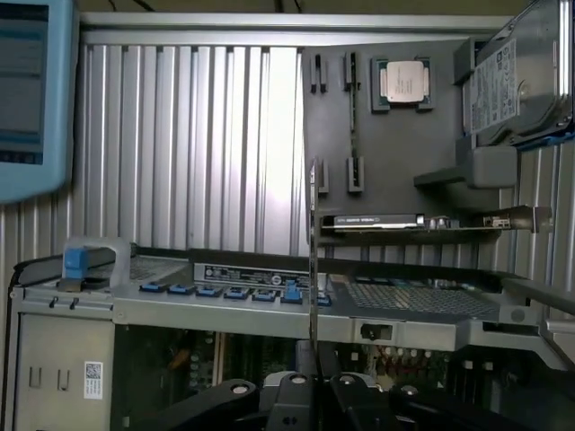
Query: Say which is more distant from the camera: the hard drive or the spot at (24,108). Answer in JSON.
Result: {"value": "spot at (24,108)"}
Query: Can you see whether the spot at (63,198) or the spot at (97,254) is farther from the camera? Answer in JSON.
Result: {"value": "spot at (63,198)"}
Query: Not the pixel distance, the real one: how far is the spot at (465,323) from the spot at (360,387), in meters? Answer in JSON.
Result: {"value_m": 0.162}
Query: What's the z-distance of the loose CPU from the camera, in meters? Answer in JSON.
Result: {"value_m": 0.362}
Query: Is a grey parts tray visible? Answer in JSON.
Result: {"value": true}
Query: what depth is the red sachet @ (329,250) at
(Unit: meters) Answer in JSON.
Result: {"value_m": null}
